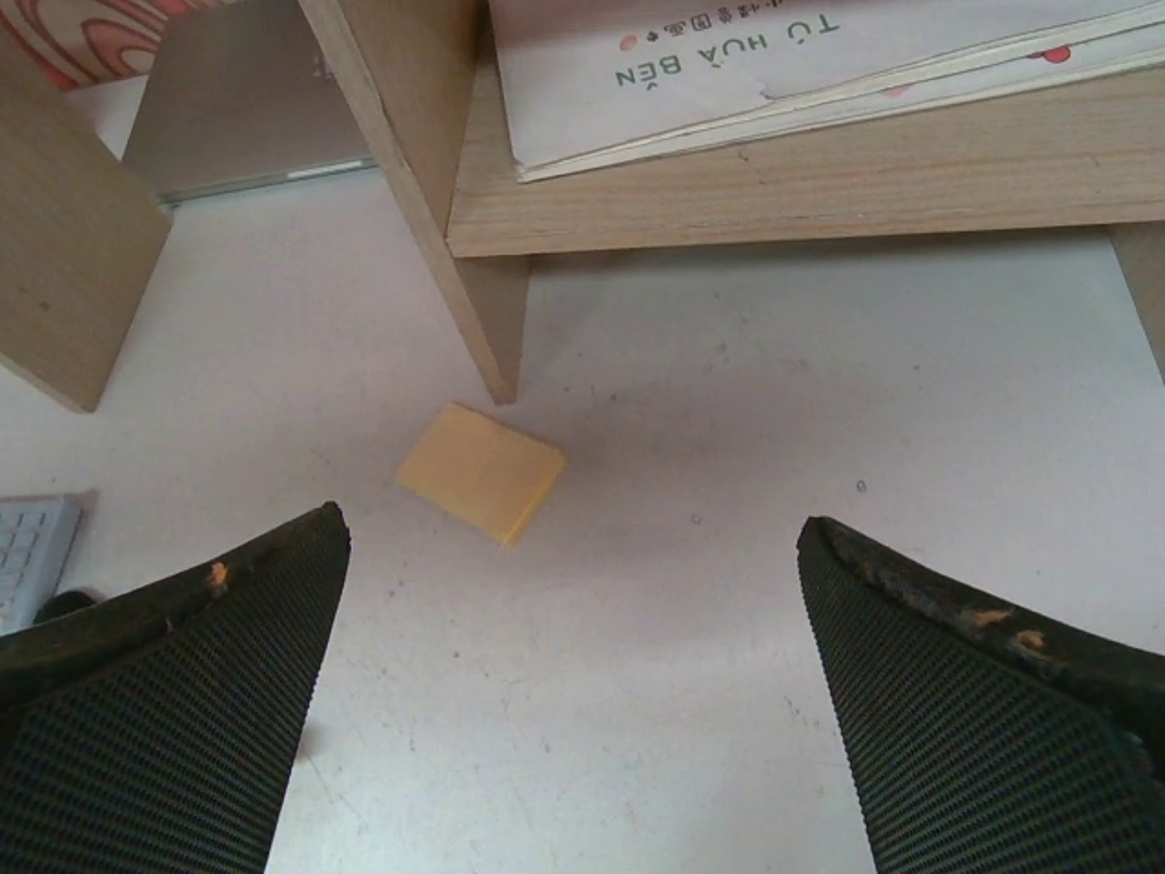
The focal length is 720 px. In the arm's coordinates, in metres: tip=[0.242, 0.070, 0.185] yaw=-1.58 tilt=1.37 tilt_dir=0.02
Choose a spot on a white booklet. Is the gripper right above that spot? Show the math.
White booklet: at (608, 81)
Going straight down, the gripper lands at: (640, 685)
Gap right in the image ≈ 0.005 m (as if seen from straight overhead; perspective puts the point's pixel left of the landing spot)
Gap up in the image ≈ 0.198 m
Image right, in the arm's axes = (cos(yaw), sin(yaw)) = (cos(-1.58), sin(-1.58)) = (-0.009, -1.000)
Image up, in the arm's axes = (-sin(yaw), cos(yaw)) = (1.000, -0.009)
Move = gap right × image right + gap up × image up = 0.005 × (-0.009, -1.000) + 0.198 × (1.000, -0.009) = (0.198, -0.007) m
Target = tip + move = (0.242, 0.070) + (0.198, -0.007) = (0.440, 0.063) m
Distance to move = √(0.198² + (-0.007)²) = 0.198 m
Lined up (within 0.02 m)? 0.198 ≥ 0.02, so no
